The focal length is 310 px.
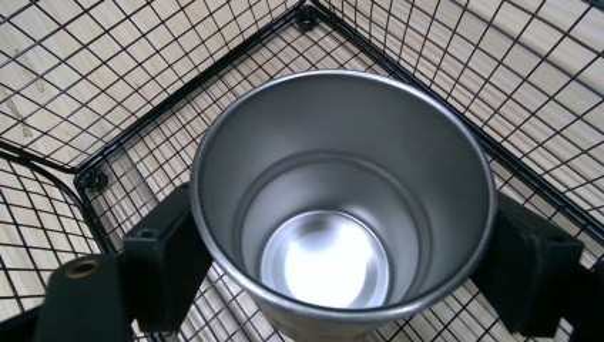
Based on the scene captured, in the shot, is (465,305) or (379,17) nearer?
(465,305)

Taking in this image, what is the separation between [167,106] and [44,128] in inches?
3.78

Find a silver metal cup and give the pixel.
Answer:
[342,207]

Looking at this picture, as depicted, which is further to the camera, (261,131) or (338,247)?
(338,247)

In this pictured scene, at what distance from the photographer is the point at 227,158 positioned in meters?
0.09

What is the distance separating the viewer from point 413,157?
9.6 centimetres

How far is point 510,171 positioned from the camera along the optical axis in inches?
6.70

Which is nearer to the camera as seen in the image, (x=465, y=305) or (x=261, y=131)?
(x=261, y=131)

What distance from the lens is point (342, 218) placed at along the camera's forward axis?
0.443ft

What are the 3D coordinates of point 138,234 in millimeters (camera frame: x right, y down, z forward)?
(-32, 13, 61)

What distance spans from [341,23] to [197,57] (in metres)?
0.11

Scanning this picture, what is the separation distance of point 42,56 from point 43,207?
0.430ft

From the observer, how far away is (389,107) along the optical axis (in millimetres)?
92

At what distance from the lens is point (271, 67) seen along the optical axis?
214mm

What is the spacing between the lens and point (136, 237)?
60 mm

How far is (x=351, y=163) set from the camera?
4.58 inches

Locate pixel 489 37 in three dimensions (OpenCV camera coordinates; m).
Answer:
(0.123, -0.087, 0.202)

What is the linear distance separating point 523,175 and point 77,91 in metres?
0.30
